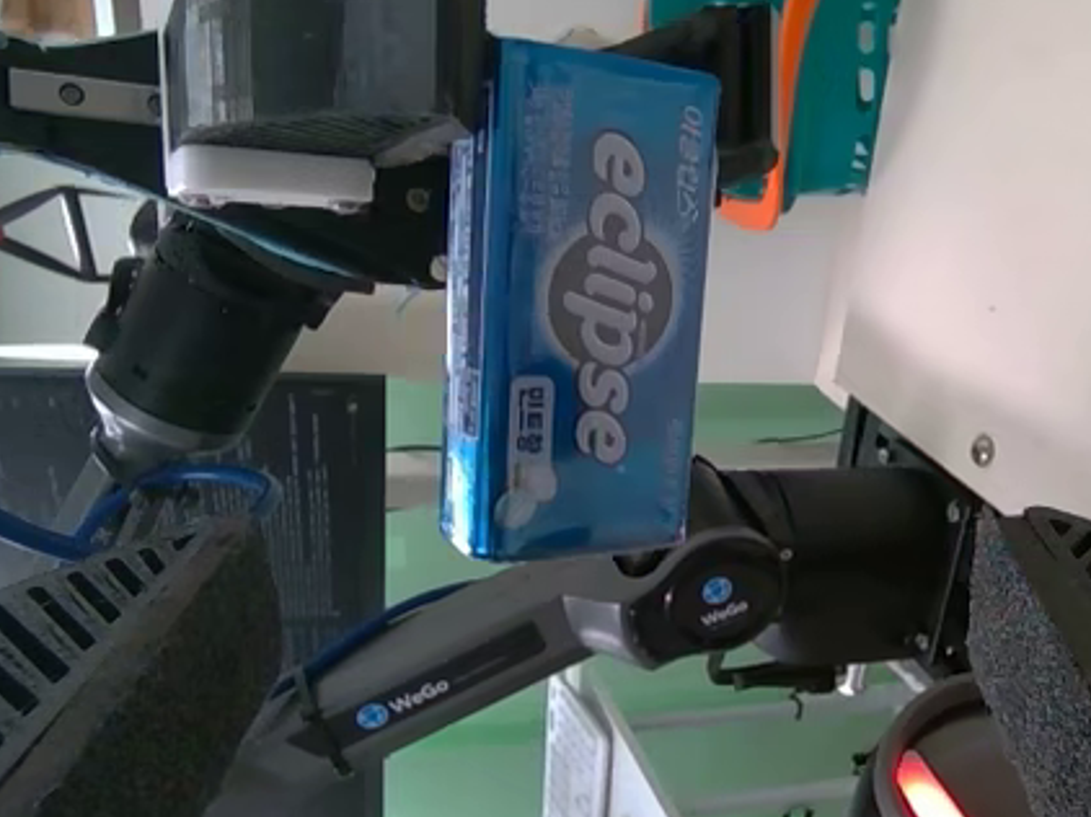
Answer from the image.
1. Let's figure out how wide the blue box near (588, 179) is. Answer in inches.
That'd be about 1.5in.
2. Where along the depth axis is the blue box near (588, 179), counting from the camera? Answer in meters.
Its depth is about 0.149m.
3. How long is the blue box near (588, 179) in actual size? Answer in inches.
My estimate is 2.9in.
